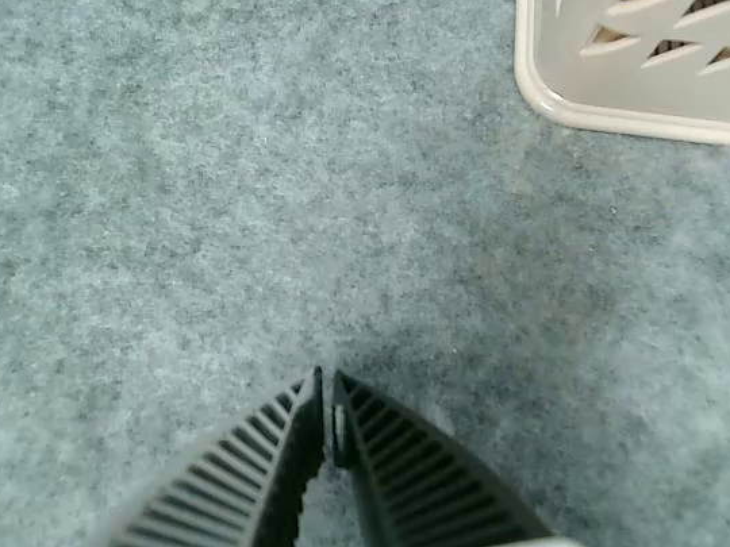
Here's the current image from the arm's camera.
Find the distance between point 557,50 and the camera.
16.3cm
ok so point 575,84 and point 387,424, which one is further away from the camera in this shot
point 575,84
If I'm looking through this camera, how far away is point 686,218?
16.9cm
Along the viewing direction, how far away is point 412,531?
8.9cm
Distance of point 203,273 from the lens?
15.8cm
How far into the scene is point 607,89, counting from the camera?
16.9cm
